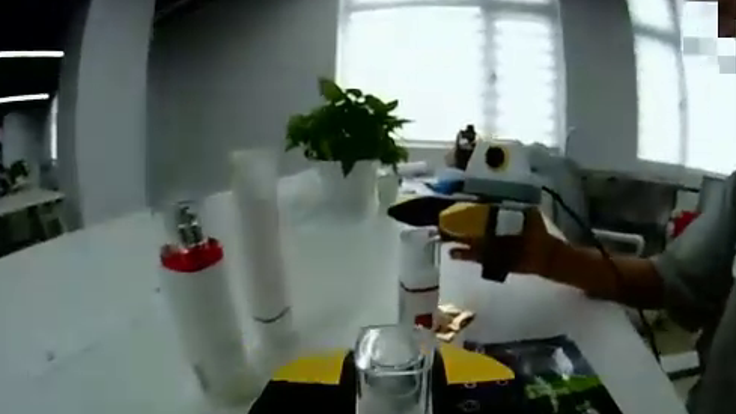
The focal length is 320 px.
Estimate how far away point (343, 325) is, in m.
0.325
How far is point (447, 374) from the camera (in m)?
0.085
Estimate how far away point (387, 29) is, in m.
2.224
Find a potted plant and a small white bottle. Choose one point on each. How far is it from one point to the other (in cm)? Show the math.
Potted plant: pixel (345, 133), depth ≈ 90.4 cm
Small white bottle: pixel (419, 297), depth ≈ 24.0 cm
Offset in the image plane ≈ 31.1 cm
Depth offset = 90.4 − 24.0 = 66.4 cm
Straight-line distance = √(offset in the image plane² + depth offset²) = √(31.1² + 66.4²) = 73.3 cm
